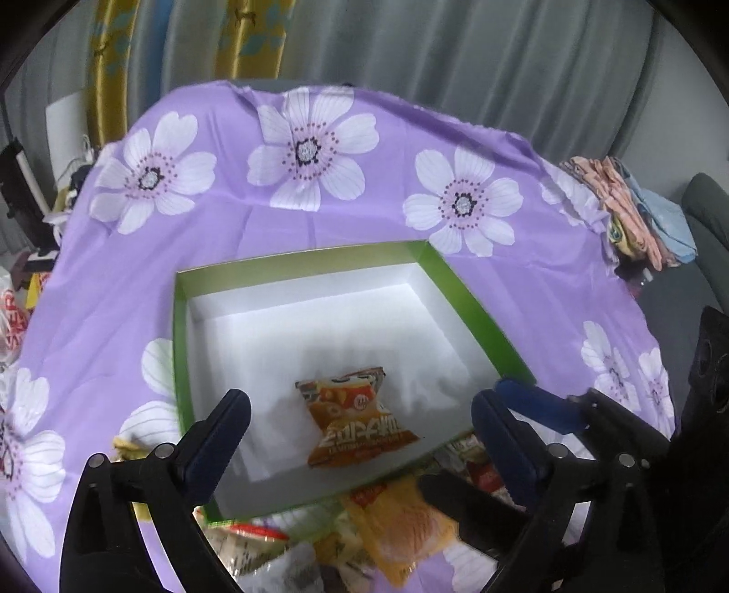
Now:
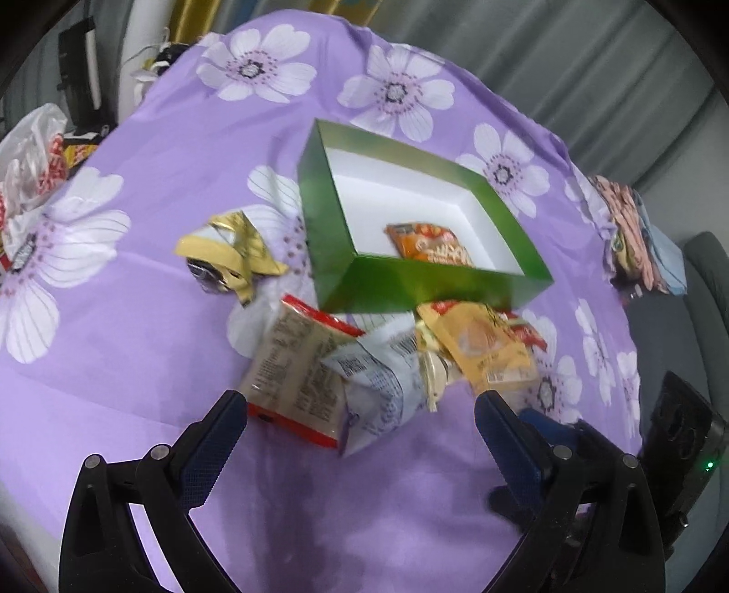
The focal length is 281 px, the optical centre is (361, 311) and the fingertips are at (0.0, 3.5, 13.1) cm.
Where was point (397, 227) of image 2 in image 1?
[303, 389]
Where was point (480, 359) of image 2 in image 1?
[404, 566]
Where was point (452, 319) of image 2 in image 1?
[375, 515]
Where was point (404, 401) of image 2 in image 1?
out of view
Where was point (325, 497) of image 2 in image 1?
out of view
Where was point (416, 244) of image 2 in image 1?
[326, 413]
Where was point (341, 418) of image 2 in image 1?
out of view
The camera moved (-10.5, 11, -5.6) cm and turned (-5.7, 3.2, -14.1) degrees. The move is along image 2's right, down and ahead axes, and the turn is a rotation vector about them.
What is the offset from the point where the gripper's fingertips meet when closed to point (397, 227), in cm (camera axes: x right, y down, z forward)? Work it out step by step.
Match in image 1: (303, 389)
Lens distortion: small
Without the rotation = (303, 389) rotated by (5.7, -3.2, 14.1) degrees = (274, 343)
Parallax in x = 274 − 397 = -123 px
Pixels from centre = 274 − 361 = -87 px
Depth = (focal length × move right − pixels from centre × move ahead) / parallax = (281 × (-10.5) − (-87) × (-5.6)) / (-123) = (-2950.5 − 487.2) / (-123) = -3437.7 / (-123) = 27.9 cm
Right of the camera ≈ 3.7 cm
Down from the camera ≈ -8.7 cm
From the fingertips = (right, down, depth) − fingertips = (3.7, -8.7, 27.9) − (0.0, 3.5, 13.1) = (3.7, -12.2, 14.8) cm
Between the fingers? no
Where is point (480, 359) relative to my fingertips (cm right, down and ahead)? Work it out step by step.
Match in image 1: (404, 566)
Lens distortion: too large to triangulate
Depth by eye ≈ 19.1 cm
Right of the camera ≈ 8.7 cm
Down from the camera ≈ 3.5 cm
From the fingertips = (right, down, depth) − fingertips = (8.7, 3.5, 19.1) − (0.0, 3.5, 13.1) = (8.7, 0.0, 6.0) cm
Between the fingers? no
